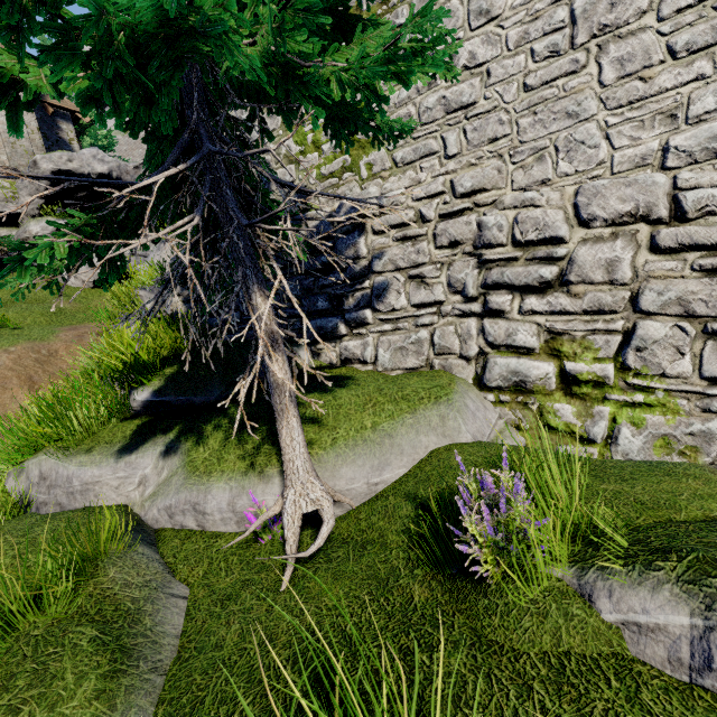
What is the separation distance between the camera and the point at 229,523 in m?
4.01

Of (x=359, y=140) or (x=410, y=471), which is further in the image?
(x=359, y=140)

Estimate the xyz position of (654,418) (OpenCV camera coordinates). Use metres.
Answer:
(3.46, 0.70, 4.18)

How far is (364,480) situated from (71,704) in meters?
2.68

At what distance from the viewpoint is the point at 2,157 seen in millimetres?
15734

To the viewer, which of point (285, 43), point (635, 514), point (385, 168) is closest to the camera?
point (285, 43)

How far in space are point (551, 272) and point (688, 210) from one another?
4.70ft

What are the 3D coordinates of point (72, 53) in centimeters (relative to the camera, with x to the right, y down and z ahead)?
(-156, -167, 196)

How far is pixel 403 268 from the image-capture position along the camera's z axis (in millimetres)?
5711

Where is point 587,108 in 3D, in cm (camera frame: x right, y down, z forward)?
(291, -318, 455)

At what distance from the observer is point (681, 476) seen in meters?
2.67

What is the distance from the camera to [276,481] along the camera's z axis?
407cm

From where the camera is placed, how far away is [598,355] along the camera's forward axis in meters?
4.43

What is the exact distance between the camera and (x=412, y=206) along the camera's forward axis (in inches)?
220

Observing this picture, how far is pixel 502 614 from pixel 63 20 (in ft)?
13.6

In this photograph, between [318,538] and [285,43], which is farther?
[318,538]

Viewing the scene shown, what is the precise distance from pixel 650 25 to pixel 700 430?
15.3ft

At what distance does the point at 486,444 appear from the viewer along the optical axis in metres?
4.07

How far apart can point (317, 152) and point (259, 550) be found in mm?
6513

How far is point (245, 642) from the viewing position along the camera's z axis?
2551mm

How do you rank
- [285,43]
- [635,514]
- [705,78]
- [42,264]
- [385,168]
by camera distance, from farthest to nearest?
[385,168], [705,78], [42,264], [635,514], [285,43]

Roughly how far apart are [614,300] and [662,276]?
51 centimetres

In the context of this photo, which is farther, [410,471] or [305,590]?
[410,471]
